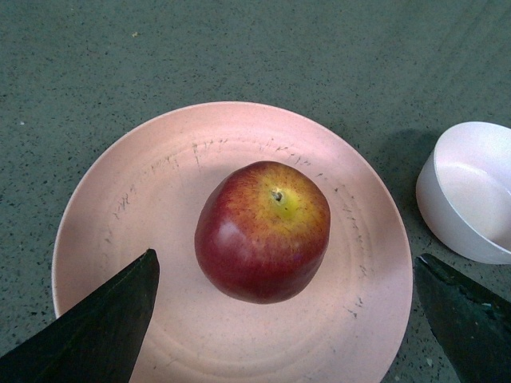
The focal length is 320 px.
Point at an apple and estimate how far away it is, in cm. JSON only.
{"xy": [263, 229], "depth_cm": 15.5}
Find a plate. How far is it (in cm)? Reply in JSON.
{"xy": [139, 199], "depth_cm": 23.1}
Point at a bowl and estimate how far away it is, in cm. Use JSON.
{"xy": [464, 183], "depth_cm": 28.7}
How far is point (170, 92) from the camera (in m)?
0.29
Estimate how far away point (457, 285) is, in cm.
8.2
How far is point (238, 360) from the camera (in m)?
0.19
